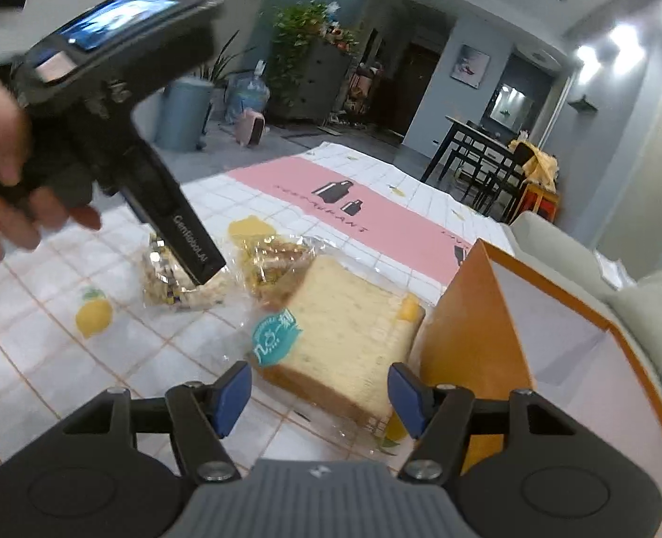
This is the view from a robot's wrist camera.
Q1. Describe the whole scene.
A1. A black gripper with blue pads is facing a clear-wrapped slab of bread on a table with a white checked cloth that has a pink band and lemon prints. Smaller clear-wrapped snacks and an open orange box are nearby, and a hand holds another black device on the left. Behind the table is a home interior with a sofa, plants and a dark table with chairs.

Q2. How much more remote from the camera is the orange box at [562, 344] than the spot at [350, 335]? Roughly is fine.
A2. It's 6 cm farther away.

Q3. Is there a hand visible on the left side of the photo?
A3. Yes, at the left edge.

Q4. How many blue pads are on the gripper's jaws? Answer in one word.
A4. Two

